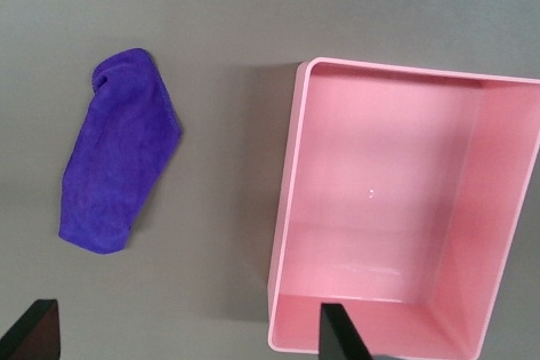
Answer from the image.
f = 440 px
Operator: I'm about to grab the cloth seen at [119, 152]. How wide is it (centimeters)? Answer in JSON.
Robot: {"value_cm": 10.9}
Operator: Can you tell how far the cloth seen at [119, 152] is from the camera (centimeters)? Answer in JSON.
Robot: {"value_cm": 51.1}
